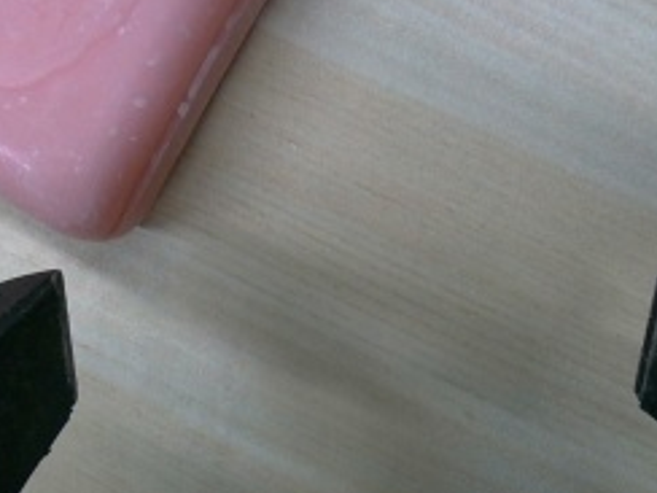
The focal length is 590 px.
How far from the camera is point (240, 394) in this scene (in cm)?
12.5

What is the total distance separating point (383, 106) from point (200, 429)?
0.079 m

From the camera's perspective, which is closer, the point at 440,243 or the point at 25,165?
the point at 25,165

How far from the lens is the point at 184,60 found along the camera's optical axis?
0.097 metres

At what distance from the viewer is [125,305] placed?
12.5cm

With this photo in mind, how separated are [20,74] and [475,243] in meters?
0.089

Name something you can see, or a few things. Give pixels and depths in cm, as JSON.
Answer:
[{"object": "soap", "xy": [63, 57], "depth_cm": 9.3}]

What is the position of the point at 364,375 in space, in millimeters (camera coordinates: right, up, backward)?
(7, -27, -123)

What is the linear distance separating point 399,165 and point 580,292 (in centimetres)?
4.4

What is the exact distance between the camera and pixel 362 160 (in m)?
0.120

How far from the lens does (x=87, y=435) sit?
5.02 inches

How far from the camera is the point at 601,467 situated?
12.3 cm

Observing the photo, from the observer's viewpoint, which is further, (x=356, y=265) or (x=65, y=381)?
(x=356, y=265)

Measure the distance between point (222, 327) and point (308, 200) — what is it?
0.107 ft

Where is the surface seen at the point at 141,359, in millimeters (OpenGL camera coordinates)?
(-41, -25, -126)

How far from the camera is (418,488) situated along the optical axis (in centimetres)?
12.5

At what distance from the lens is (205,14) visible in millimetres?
96
